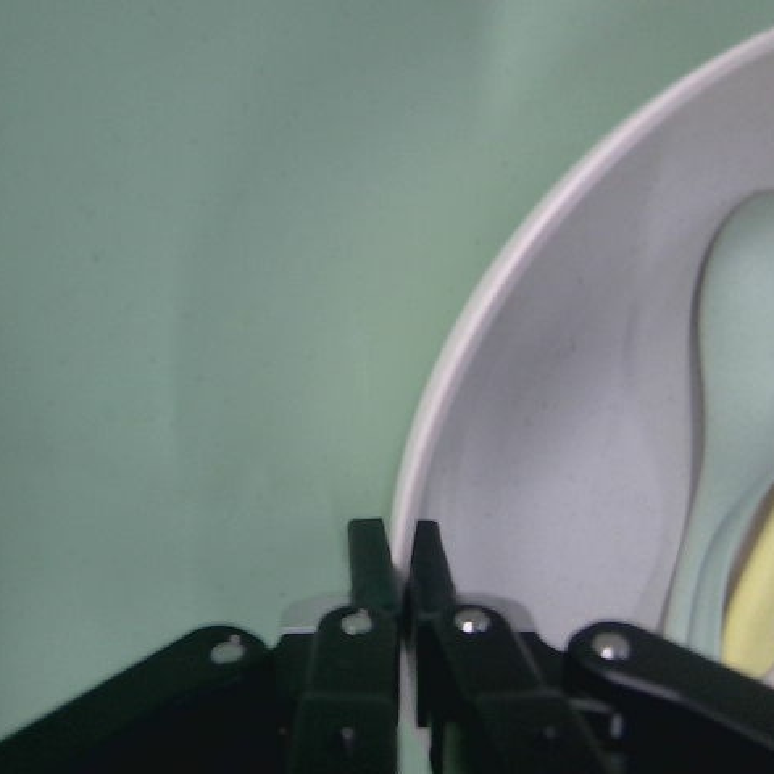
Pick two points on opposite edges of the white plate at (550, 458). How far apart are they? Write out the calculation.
Real size ≈ 13.2 cm
Opposite edges: (503, 593), (744, 44)
Size in the image = sqrt((744 - 503)^2 + (593 - 44)^2) = 600 px
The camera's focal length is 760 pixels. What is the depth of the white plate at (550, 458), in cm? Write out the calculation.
Depth = focal length * real size / size in the image = 760 * 13.2 / 600 = 16.7 cm
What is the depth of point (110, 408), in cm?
13.6
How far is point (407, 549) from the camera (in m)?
0.153
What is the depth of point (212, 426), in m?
0.145
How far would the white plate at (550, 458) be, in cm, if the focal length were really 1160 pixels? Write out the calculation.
Depth = focal length * real size / size in the image = 1160 * 13.2 / 600 = 25.5 cm
